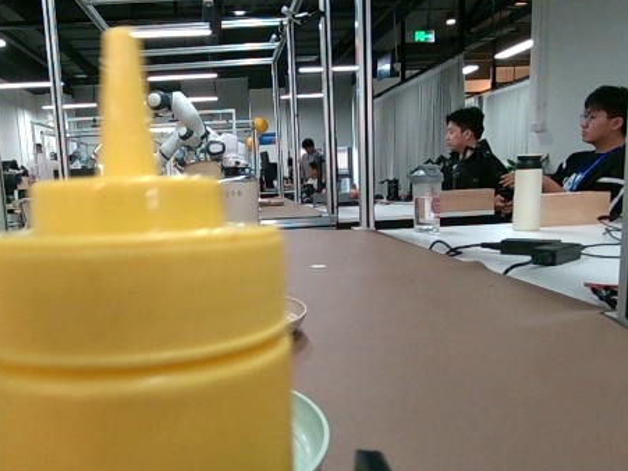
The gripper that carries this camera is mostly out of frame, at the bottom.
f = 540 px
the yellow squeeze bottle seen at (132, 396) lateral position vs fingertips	Left 0.8 centimetres
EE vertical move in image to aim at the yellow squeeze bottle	Up
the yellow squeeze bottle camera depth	8.7 centimetres
